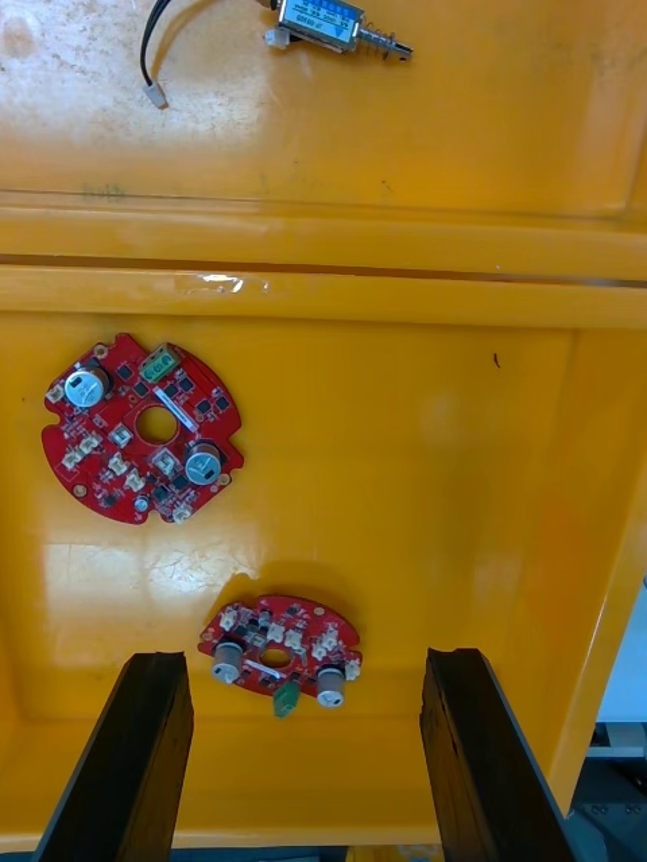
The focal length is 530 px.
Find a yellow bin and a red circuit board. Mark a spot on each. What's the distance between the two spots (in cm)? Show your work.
Yellow bin: at (432, 340), depth ≈ 25.4 cm
Red circuit board: at (208, 408), depth ≈ 25.8 cm
Offset in the image plane ≈ 11.3 cm
Depth offset = 25.8 - 25.4 = 0.4 cm
Distance = sqrt(offset in the image plane^2 + depth offset^2) = sqrt(11.3^2 + 0.4^2) = 11.3 cm
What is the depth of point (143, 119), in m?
0.215
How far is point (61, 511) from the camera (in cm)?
28.0
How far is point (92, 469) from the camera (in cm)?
25.7
